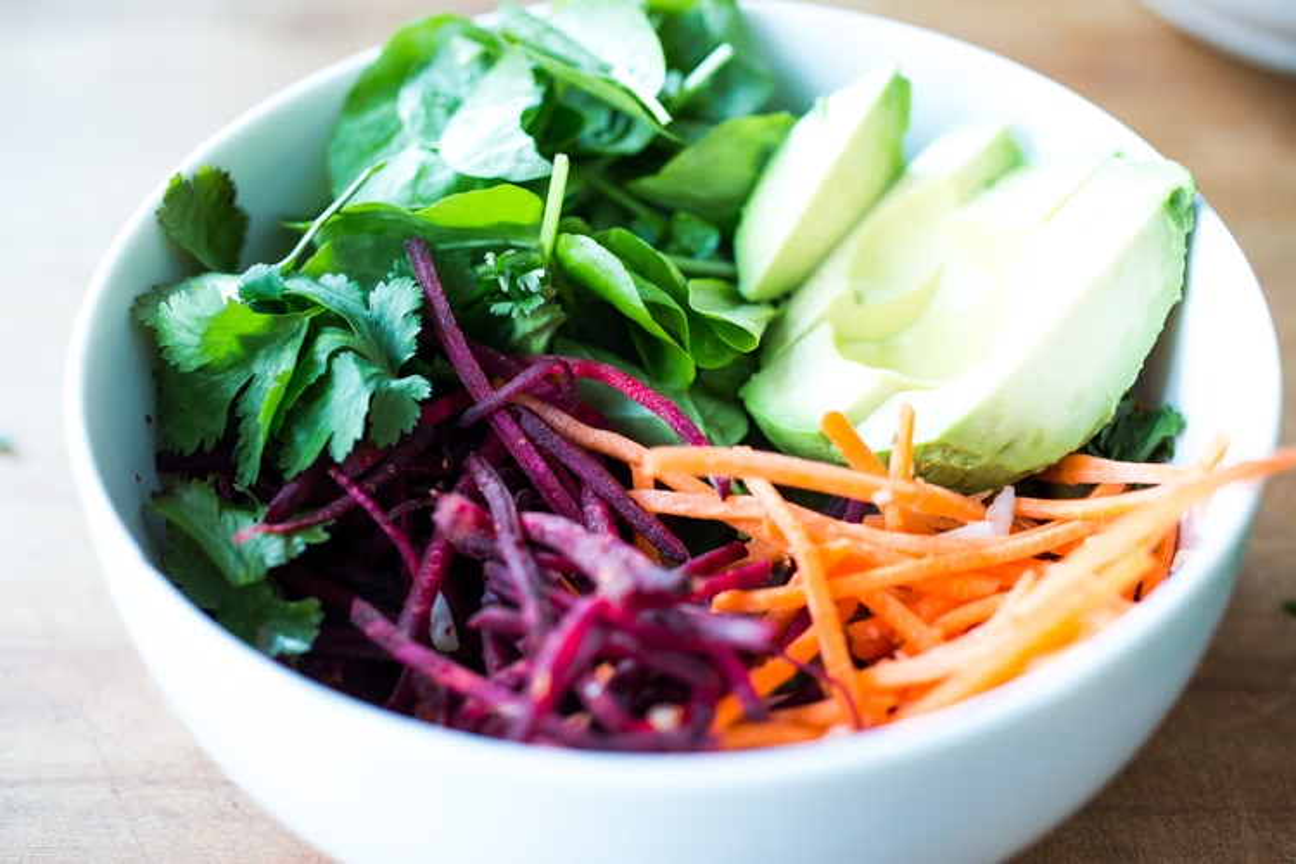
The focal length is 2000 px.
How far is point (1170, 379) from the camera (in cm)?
29.6
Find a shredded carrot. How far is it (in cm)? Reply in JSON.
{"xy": [813, 477], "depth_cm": 25.9}
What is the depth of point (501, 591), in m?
0.26
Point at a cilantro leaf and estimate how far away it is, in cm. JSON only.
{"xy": [225, 368], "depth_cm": 28.2}
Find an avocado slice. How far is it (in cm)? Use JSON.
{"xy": [1013, 324], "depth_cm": 29.3}
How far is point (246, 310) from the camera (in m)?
0.28
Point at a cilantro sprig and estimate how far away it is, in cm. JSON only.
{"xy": [277, 351], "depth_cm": 28.0}
